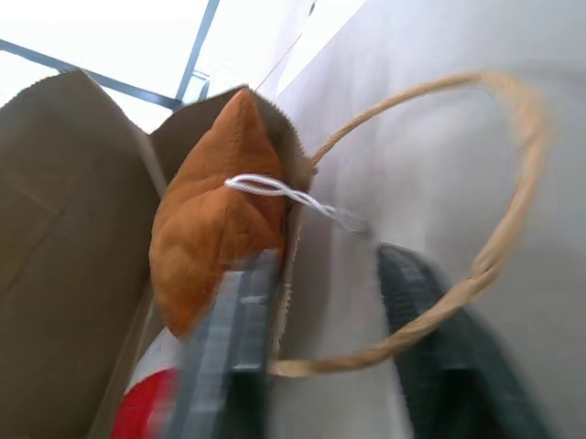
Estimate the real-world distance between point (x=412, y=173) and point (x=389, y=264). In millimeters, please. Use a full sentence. The real-world distance between point (x=412, y=173) and point (x=389, y=264) is approximately 51 millimeters.
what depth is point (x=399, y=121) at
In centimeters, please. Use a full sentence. The distance from the camera to point (x=399, y=121) is 13.9 centimeters.
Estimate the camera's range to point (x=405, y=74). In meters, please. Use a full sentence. The distance between the lens and point (x=405, y=74) is 0.143 meters.
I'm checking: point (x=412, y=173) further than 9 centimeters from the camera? yes
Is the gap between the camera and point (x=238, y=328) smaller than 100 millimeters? yes
